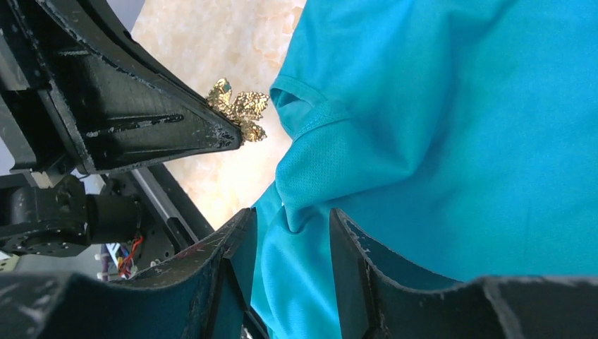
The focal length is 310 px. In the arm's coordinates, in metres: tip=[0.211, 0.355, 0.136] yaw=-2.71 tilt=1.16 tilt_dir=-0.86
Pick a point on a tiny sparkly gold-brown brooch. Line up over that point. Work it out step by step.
Tiny sparkly gold-brown brooch: pixel (242, 109)
Going straight down, the gripper lands at: (371, 222)
Gap right in the picture ≈ -0.035 m
Gap up in the picture ≈ 0.061 m
Picture right, in the arm's axes = (cos(yaw), sin(yaw)) = (cos(-2.71), sin(-2.71)) = (-0.908, -0.418)
Picture up, in the arm's axes = (-sin(yaw), cos(yaw)) = (0.418, -0.908)
Move = gap right × picture right + gap up × picture up = -0.035 × (-0.908, -0.418) + 0.061 × (0.418, -0.908) = (0.057, -0.041) m
Target = tip + move = (0.211, 0.355) + (0.057, -0.041) = (0.268, 0.314) m
Distance to move = √(0.057² + (-0.041)²) = 0.070 m
Lined up already (within 0.02 m)? 0.070 ≥ 0.02, so no
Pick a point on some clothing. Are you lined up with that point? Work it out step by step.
Clothing: pixel (434, 93)
Going straight down, the gripper lands at: (371, 222)
Gap right in the picture ≈ 0.061 m
Gap up in the picture ≈ 0.082 m
Picture right, in the arm's axes = (cos(yaw), sin(yaw)) = (cos(-2.71), sin(-2.71)) = (-0.908, -0.418)
Picture up, in the arm's axes = (-sin(yaw), cos(yaw)) = (0.418, -0.908)
Move = gap right × picture right + gap up × picture up = 0.061 × (-0.908, -0.418) + 0.082 × (0.418, -0.908) = (-0.021, -0.100) m
Target = tip + move = (0.211, 0.355) + (-0.021, -0.100) = (0.190, 0.255) m
Distance to move = √((-0.021)² + (-0.100)²) = 0.102 m
Lined up (within 0.02 m)? 0.102 ≥ 0.02, so no
